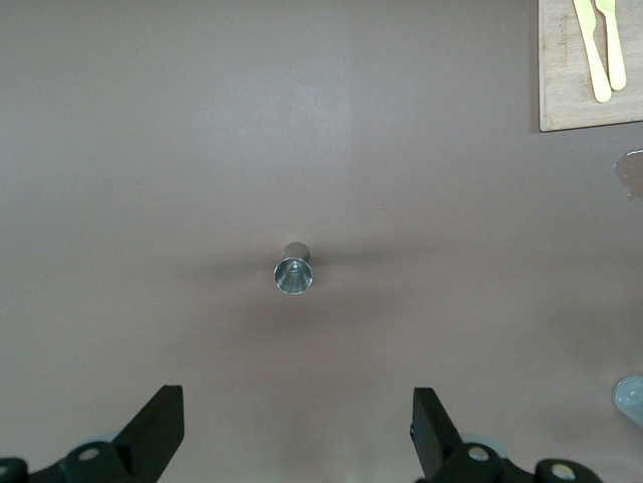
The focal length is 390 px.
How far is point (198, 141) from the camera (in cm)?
56.1
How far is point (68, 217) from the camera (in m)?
0.57
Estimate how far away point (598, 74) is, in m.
0.54
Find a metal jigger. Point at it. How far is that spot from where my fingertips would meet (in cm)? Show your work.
Where the fingertips would meet: pixel (300, 393), depth ≈ 16.4 cm
Metal jigger: pixel (293, 272), depth ≈ 49.6 cm
Forward = object depth - fingertip depth = 49.6 - 16.4 = 33.2 cm
Right of the fingertips ≈ -2.9 cm
Down from the fingertips ≈ -2.9 cm
Straight-line distance = sqrt(forward^2 + right^2 + down^2) = sqrt(33.2^2 + (-2.9)^2 + (-2.9)^2) = 33.5 cm
